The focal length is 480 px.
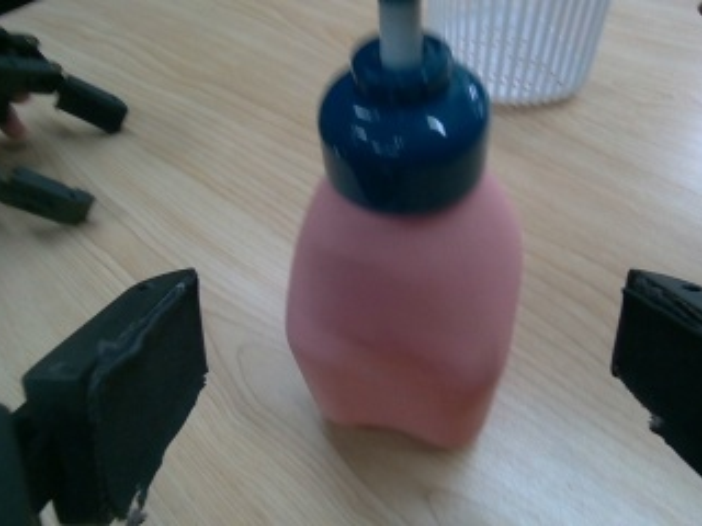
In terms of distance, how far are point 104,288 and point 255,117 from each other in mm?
149

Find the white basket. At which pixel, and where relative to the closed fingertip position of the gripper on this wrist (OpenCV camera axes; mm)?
(521, 44), offset (82, -128, 149)

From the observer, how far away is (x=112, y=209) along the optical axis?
284mm

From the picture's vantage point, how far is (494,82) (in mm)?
283

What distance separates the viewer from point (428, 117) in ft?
0.296

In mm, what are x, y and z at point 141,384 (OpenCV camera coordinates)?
(-31, 18, 72)

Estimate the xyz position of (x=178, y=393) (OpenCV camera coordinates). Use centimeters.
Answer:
(-3.0, 2.3, 8.3)

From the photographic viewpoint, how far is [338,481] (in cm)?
17.7

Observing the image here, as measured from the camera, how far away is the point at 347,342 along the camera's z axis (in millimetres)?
127

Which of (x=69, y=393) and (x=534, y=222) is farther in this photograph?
(x=534, y=222)

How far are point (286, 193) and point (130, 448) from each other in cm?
21.6

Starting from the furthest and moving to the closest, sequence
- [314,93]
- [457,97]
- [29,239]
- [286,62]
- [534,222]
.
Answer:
[286,62], [314,93], [29,239], [534,222], [457,97]

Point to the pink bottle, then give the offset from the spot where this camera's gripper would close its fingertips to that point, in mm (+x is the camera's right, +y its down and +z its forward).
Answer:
(406,307), offset (1, 4, 3)

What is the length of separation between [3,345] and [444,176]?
23.8 centimetres

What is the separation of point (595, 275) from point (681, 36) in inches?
9.26

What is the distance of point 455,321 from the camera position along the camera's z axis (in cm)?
11.7

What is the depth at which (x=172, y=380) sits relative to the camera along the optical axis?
0.081 meters

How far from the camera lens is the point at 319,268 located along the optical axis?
0.119 meters

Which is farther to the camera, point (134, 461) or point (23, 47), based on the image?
point (23, 47)
